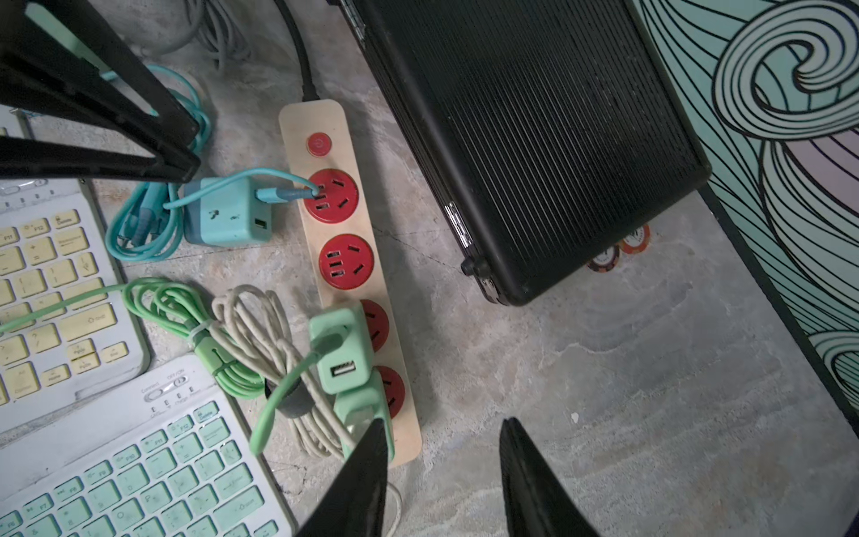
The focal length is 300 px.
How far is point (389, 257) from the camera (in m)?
0.25
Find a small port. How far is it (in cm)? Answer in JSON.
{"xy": [344, 368], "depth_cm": 16.3}
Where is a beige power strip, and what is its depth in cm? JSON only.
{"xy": [317, 140], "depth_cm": 21.6}
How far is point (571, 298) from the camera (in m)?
0.28
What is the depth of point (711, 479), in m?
0.30
